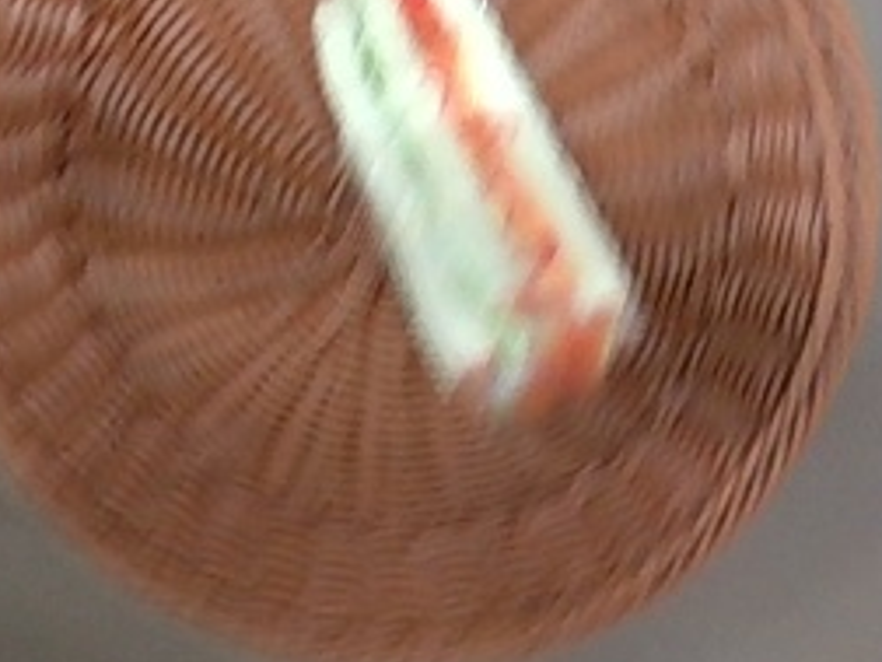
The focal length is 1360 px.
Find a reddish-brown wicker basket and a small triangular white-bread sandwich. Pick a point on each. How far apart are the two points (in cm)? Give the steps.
Reddish-brown wicker basket: pixel (166, 316), depth ≈ 46.6 cm
Small triangular white-bread sandwich: pixel (509, 264), depth ≈ 33.9 cm
Difference across the image ≈ 10.9 cm
Depth difference = 46.6 − 33.9 = 12.7 cm
Total distance = √(difference across the image² + depth difference²) = √(10.9² + 12.7²) = 16.7 cm
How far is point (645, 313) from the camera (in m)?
0.45
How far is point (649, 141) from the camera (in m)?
0.43
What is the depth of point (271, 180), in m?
0.45
